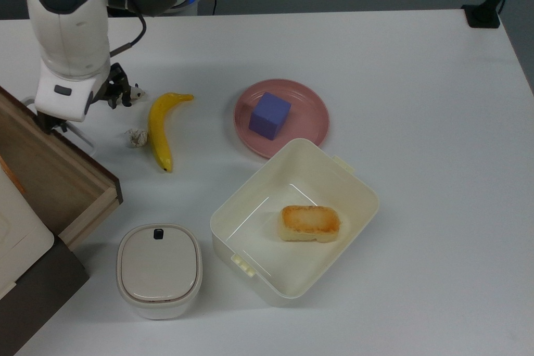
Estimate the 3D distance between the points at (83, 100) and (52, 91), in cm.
4.1
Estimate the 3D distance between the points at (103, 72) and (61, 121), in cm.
16.6
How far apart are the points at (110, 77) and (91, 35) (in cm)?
20.7
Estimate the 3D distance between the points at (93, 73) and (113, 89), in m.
0.180
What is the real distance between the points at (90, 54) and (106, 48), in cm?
4.6
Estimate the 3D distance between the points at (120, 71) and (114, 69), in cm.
1.0
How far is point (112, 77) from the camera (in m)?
0.723
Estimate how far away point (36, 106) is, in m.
0.596
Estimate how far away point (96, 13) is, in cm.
49.6
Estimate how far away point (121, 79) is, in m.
0.724
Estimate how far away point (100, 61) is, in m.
0.586
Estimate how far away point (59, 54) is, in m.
0.536
